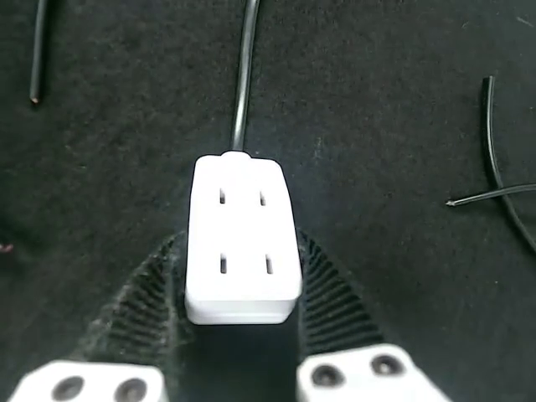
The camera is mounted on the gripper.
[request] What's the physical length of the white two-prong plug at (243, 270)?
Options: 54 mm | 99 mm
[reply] 54 mm
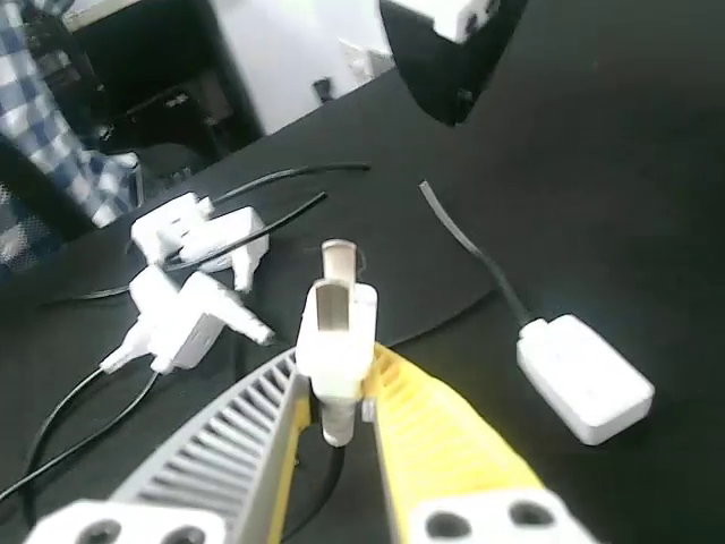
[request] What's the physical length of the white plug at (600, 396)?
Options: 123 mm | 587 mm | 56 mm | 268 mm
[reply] 56 mm
